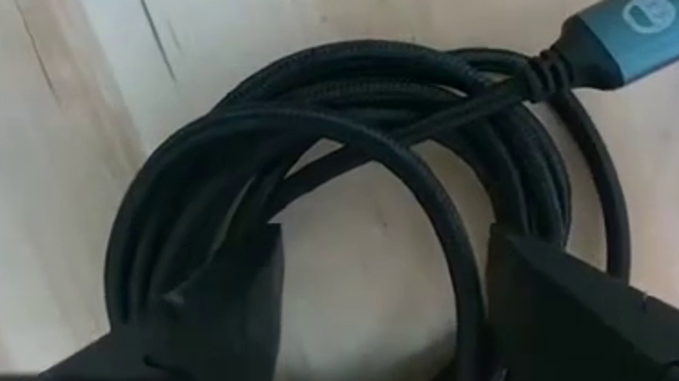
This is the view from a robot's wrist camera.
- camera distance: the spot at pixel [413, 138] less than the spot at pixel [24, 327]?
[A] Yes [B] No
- [A]
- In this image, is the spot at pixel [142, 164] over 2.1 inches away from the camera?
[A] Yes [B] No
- [A]
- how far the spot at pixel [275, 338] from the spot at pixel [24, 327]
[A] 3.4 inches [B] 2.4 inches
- [B]
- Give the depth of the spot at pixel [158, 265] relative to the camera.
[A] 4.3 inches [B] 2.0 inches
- [A]
